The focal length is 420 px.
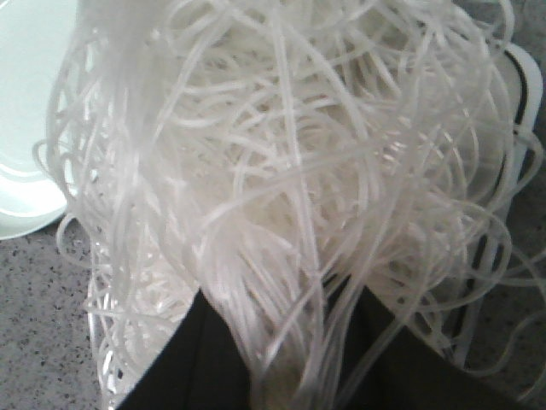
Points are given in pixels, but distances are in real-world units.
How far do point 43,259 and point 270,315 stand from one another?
0.681ft

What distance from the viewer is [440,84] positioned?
168 mm

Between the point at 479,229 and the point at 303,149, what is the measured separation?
84mm

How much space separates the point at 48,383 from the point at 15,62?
20.0 centimetres

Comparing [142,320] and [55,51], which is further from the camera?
[55,51]

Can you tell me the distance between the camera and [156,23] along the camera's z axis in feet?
0.454

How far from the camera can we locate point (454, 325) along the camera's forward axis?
172 mm

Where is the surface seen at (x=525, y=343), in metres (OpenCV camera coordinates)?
(0.096, 0.057, 0.162)

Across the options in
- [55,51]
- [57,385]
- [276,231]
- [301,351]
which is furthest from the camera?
[55,51]

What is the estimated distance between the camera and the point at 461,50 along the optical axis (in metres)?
0.175

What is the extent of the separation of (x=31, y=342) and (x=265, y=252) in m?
0.213

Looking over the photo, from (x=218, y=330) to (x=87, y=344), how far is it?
0.588 ft

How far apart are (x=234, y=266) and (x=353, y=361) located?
0.035 metres

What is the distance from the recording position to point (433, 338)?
17.2cm

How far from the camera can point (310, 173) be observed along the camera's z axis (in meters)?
0.128

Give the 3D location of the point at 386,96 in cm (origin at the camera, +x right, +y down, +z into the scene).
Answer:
(4.3, -3.8, 16.2)

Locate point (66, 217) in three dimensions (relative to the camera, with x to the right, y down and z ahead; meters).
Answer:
(-0.116, 0.012, 0.234)

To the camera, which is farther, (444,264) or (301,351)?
(444,264)

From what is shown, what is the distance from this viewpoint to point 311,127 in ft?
0.460

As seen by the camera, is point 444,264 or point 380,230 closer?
point 380,230

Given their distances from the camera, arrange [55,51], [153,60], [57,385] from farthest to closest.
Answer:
1. [55,51]
2. [57,385]
3. [153,60]

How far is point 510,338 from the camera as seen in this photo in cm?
16.4

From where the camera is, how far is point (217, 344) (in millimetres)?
82
